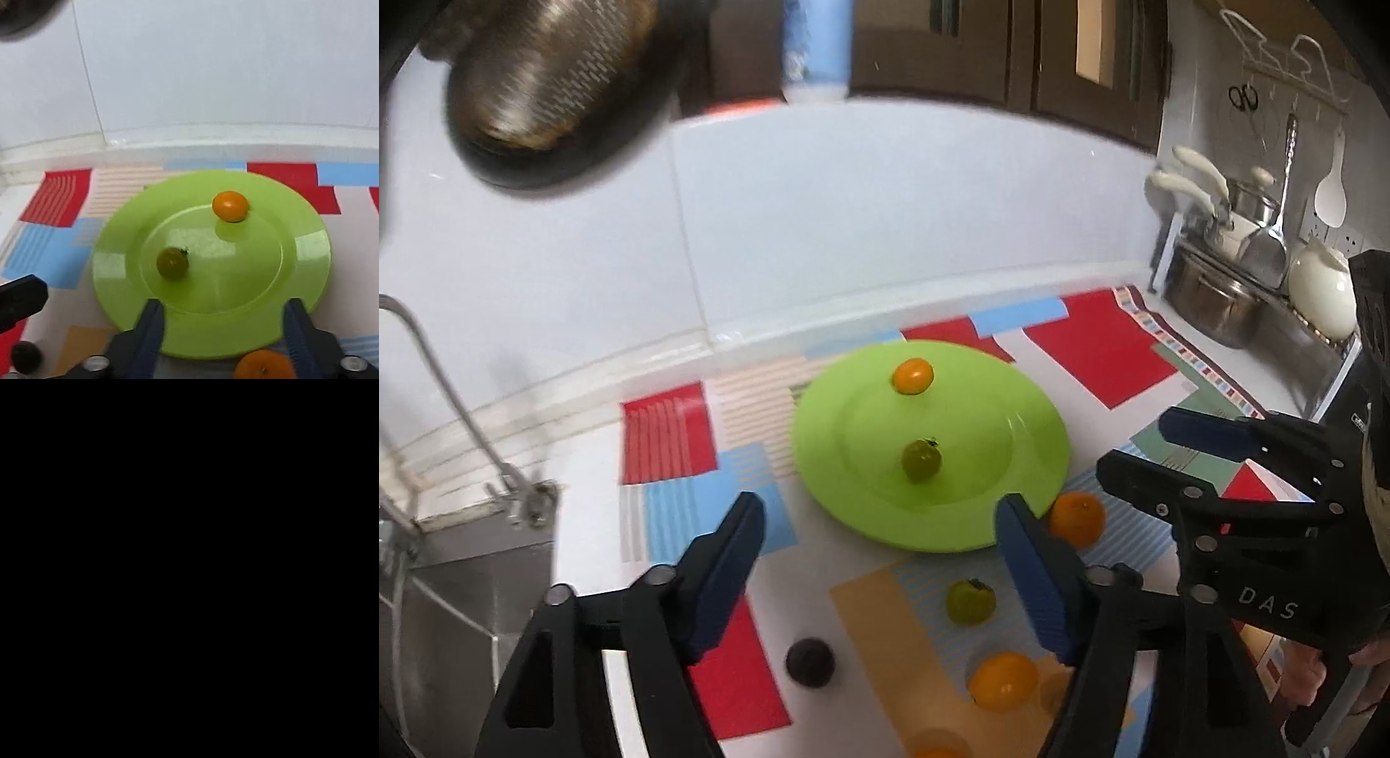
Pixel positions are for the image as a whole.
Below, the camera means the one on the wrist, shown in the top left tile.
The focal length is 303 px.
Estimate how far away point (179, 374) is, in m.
0.20
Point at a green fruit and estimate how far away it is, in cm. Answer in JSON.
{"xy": [171, 263], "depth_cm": 25.0}
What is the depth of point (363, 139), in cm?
33.8
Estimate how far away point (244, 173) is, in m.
0.34
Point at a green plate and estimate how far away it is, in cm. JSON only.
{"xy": [308, 250], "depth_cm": 26.0}
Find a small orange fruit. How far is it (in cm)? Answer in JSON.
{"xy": [229, 206], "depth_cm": 29.5}
